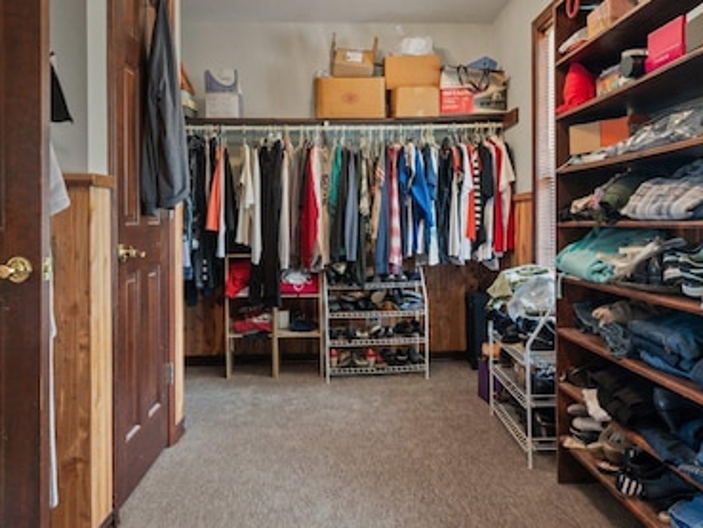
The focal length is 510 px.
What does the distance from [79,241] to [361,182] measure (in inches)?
79.0

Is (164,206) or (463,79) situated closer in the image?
(164,206)

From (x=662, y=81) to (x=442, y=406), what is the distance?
81.0 inches

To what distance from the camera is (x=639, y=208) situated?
149 centimetres

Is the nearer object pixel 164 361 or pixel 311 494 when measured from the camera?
pixel 311 494

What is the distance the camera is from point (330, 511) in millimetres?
1964

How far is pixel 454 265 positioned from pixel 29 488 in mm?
3056

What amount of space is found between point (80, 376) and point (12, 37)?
1.07 metres

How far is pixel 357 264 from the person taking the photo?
3464 mm

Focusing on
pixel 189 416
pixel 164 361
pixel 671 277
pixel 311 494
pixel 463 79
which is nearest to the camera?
pixel 671 277

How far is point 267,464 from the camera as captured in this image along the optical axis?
92.4 inches

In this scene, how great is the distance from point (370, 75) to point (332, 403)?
226cm

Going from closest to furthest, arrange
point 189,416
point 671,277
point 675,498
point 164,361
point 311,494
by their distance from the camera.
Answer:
point 671,277 < point 675,498 < point 311,494 < point 164,361 < point 189,416

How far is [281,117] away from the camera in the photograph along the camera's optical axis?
366 cm

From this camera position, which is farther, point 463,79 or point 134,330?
point 463,79

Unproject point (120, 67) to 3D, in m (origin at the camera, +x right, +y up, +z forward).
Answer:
(-0.88, 0.75, 1.89)

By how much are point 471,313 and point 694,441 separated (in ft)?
7.34

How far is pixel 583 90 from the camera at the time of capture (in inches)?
76.0

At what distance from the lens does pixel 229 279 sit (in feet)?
11.6

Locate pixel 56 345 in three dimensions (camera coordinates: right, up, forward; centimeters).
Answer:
(-97, -26, 175)

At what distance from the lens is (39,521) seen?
4.59 feet

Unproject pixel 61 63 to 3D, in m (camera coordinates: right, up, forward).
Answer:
(-0.96, 0.67, 1.64)

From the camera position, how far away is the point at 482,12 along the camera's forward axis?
356 centimetres
